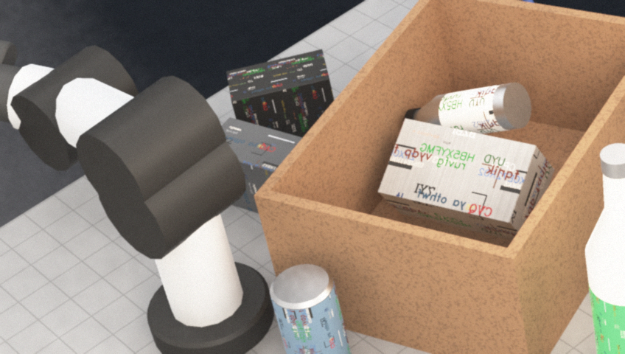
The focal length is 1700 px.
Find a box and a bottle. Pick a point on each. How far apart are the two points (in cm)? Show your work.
Box: at (282, 92), depth ~ 206.9 cm
Bottle: at (478, 109), depth ~ 189.5 cm
Offset across the image ~ 22.3 cm
Depth offset = 206.9 - 189.5 = 17.4 cm
Total distance = sqrt(offset across the image**2 + depth offset**2) = sqrt(22.3**2 + 17.4**2) = 28.3 cm
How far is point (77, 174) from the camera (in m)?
3.518
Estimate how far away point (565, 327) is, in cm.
178.2
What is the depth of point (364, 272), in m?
1.762
